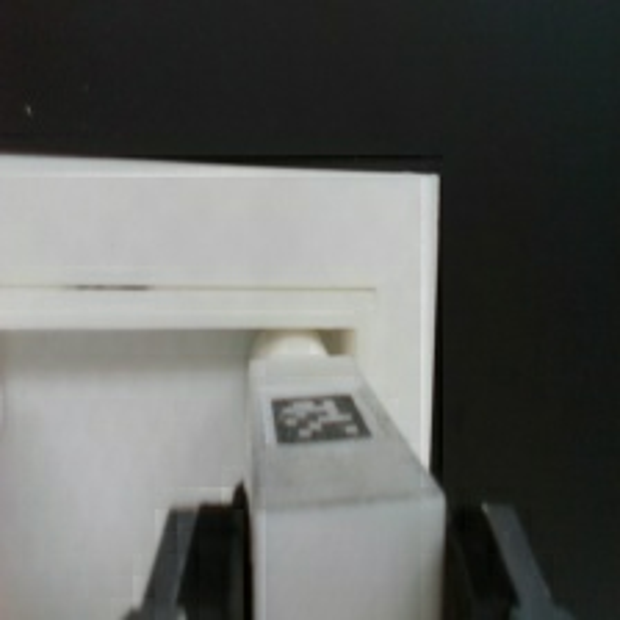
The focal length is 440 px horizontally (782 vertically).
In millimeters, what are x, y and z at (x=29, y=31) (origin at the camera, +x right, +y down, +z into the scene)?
(-94, -51, 144)

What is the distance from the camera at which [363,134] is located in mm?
166

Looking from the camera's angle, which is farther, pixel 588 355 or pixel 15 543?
pixel 588 355

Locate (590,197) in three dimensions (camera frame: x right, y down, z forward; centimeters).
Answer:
(11.6, -2.5, 18.4)

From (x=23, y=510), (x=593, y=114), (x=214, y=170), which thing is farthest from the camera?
(x=593, y=114)

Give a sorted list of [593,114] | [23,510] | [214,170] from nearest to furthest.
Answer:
[214,170]
[23,510]
[593,114]

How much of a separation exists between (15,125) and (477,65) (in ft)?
0.546

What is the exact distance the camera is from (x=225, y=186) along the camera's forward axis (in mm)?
133

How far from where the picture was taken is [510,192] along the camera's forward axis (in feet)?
0.583

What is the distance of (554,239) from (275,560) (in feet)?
0.523

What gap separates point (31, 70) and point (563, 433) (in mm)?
221

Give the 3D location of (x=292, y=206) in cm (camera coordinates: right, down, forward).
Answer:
(-0.7, -1.7, 13.6)

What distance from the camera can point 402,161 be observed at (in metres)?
0.169

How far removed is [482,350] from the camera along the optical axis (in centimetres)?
18.2

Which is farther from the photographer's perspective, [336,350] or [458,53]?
[458,53]

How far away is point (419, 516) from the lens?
0.074m

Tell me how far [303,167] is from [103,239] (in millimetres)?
70

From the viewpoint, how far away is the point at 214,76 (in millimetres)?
155

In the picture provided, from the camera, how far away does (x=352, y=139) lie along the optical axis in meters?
0.166

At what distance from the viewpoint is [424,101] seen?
169 mm

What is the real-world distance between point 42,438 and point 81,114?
0.066m

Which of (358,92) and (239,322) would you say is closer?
(239,322)

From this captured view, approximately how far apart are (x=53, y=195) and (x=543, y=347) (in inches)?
7.27
